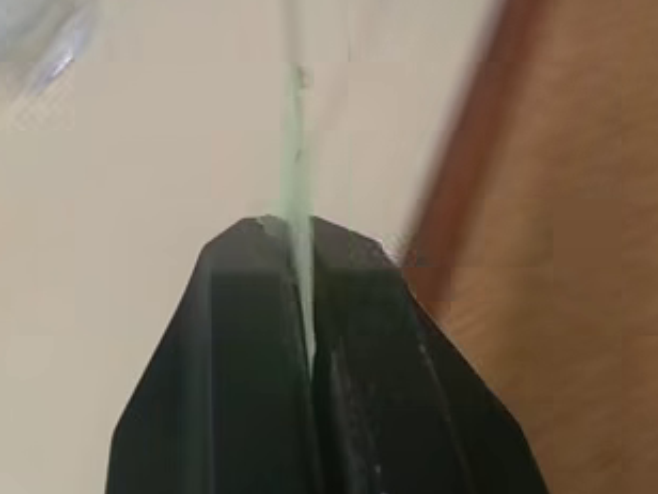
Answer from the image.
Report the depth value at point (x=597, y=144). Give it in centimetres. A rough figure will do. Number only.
23

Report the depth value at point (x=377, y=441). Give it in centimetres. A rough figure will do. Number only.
6

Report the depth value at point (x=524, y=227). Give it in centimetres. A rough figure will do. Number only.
23

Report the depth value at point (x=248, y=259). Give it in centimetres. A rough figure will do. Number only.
8

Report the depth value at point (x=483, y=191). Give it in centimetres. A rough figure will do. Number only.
25

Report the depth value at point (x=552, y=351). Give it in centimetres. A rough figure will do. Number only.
20

